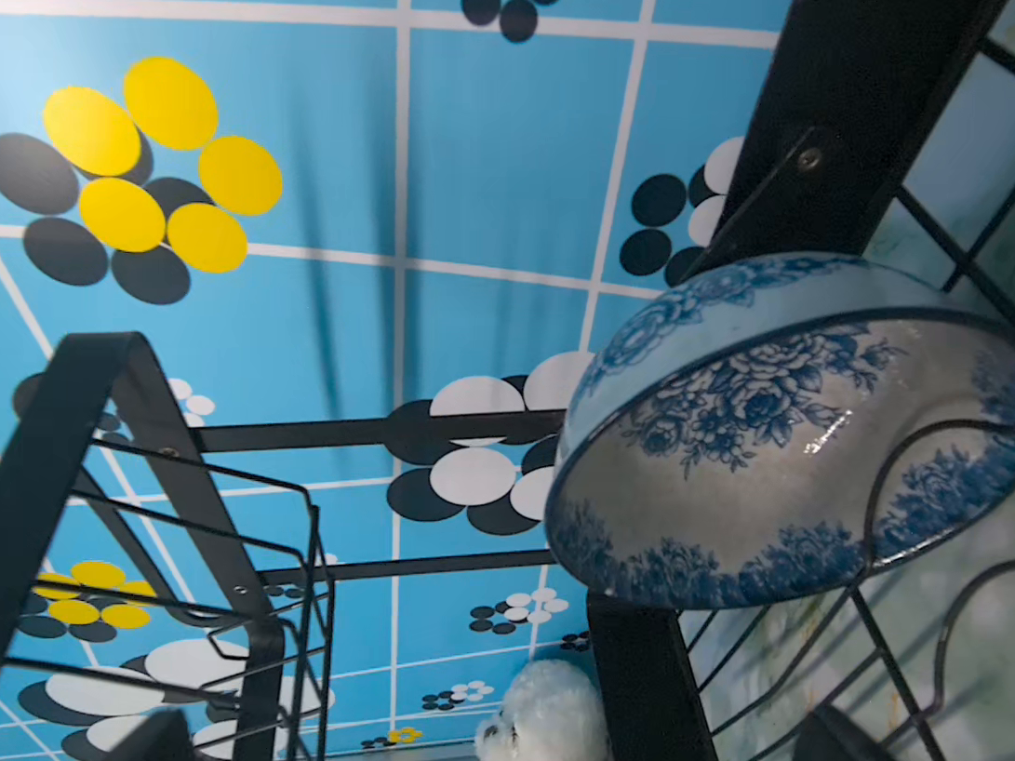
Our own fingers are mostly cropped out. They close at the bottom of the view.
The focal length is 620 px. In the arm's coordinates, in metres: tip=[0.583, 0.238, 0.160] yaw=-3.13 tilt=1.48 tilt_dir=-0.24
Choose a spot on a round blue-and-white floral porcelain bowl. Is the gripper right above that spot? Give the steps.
Round blue-and-white floral porcelain bowl: at (795, 440)
Going straight down, the gripper lands at: (478, 745)
Offset right in the picture ≈ -0.093 m, after correcting for the viewing angle (in raw pixels, the point is right of the landing spot)
Offset up in the picture ≈ 0.015 m
Picture right, in the arm's axes = (cos(yaw), sin(yaw)) = (cos(-3.13), sin(-3.13)) = (-1.000, -0.012)
Picture up, in the arm's axes = (-sin(yaw), cos(yaw)) = (0.012, -1.000)
Move = offset right × picture right + offset up × picture up = -0.093 × (-1.000, -0.012) + 0.015 × (0.012, -1.000) = (0.093, -0.014) m
Target = tip + move = (0.583, 0.238) + (0.093, -0.014) = (0.676, 0.224) m
Distance to move = √(0.093² + (-0.014)²) = 0.094 m
Lined up (within 0.02 m)? 0.094 ≥ 0.02, so no
